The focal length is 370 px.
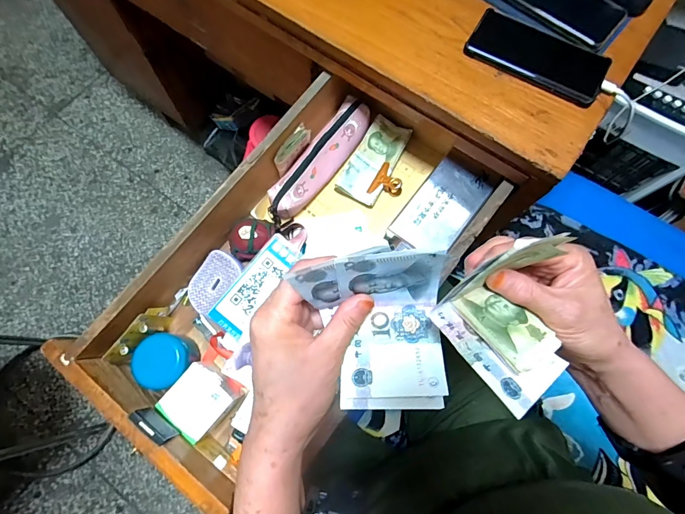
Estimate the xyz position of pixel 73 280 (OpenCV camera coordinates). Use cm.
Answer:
(-81.0, 7.1, 110.4)

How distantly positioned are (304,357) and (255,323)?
0.135 feet

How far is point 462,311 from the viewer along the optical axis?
0.26 meters

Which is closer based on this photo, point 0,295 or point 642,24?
point 642,24

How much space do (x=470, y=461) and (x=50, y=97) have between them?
5.373 feet

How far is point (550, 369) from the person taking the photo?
246 millimetres

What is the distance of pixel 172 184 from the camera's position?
1.22 m

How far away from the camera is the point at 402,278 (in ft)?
0.84

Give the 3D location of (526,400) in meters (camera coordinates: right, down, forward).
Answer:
(0.113, 0.088, 0.224)

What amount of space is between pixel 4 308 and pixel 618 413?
1.43m

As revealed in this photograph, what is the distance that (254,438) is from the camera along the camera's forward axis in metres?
0.26

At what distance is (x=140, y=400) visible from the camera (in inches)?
18.11

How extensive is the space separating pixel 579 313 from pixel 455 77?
30.8cm

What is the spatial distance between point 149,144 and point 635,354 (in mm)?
1397

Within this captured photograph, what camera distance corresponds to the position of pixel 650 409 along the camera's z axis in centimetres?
28.3

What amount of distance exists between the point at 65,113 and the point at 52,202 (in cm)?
33.4

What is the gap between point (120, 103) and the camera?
1.29 meters

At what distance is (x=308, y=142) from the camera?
21.40 inches

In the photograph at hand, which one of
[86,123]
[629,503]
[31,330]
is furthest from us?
[86,123]

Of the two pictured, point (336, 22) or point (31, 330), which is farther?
point (31, 330)

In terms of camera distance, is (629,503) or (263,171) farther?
(263,171)

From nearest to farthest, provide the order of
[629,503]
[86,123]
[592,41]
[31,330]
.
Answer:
[629,503], [592,41], [31,330], [86,123]

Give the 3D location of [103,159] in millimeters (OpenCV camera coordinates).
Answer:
(-805, -327, 1232)
